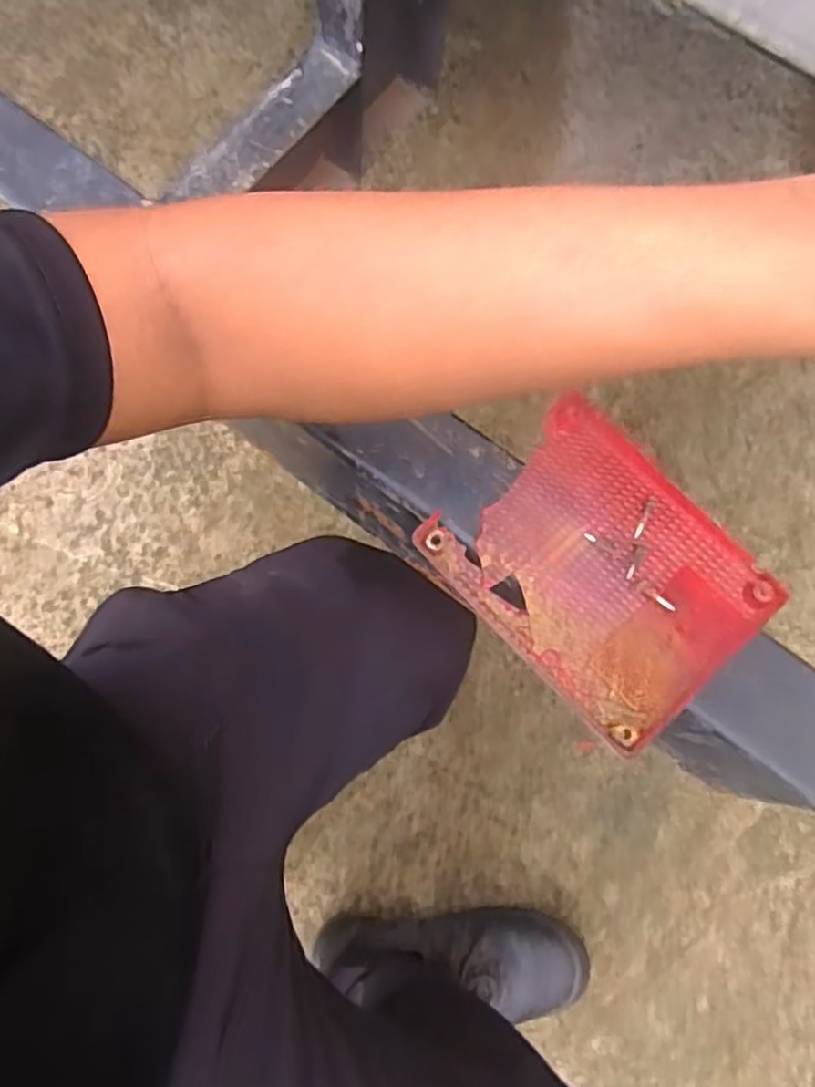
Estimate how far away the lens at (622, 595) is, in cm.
36.5
